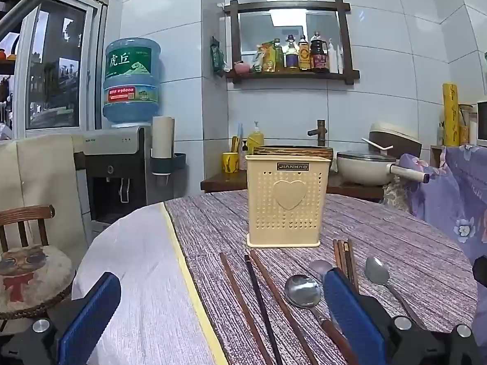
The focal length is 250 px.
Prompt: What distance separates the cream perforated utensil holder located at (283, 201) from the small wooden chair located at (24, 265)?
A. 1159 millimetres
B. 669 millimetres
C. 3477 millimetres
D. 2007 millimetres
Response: B.

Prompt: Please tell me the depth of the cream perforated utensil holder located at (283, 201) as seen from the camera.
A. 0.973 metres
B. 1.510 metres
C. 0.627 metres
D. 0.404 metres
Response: D.

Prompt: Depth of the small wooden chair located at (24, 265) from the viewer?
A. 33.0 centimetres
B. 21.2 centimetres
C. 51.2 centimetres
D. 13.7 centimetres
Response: C.

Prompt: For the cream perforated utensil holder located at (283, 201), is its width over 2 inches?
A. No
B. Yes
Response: B.

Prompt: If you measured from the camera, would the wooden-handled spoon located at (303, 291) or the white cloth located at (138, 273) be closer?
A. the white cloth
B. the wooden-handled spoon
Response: B.

